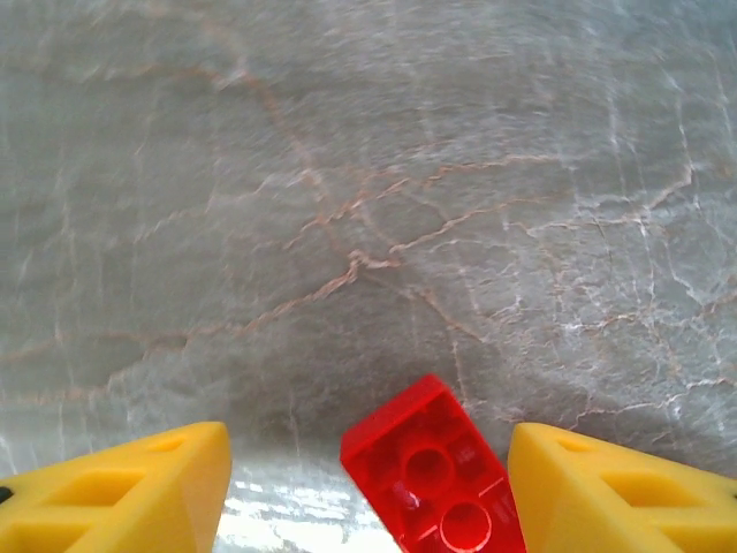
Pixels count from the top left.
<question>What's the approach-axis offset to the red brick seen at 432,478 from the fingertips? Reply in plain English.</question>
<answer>The forward offset of the red brick seen at 432,478 from the gripper's fingertips along the gripper's pointing direction is 0.9 centimeters.</answer>
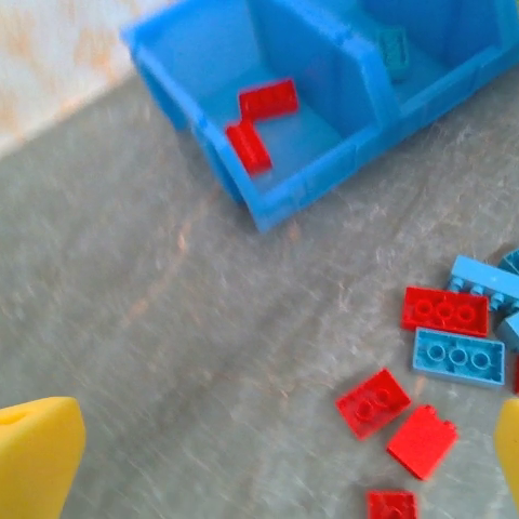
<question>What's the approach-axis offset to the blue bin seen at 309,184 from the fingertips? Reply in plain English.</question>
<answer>The forward offset of the blue bin seen at 309,184 from the gripper's fingertips along the gripper's pointing direction is 30.5 centimeters.</answer>
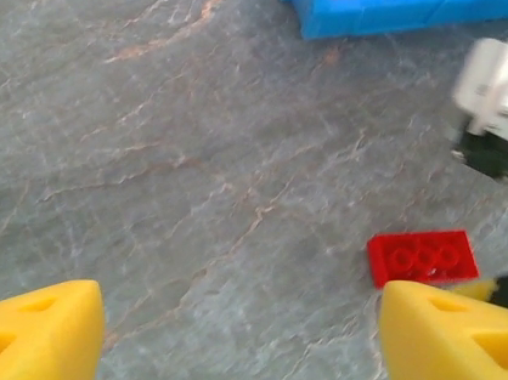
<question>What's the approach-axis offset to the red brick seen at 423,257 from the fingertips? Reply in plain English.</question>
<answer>The forward offset of the red brick seen at 423,257 from the gripper's fingertips along the gripper's pointing direction is 17.4 centimeters.</answer>
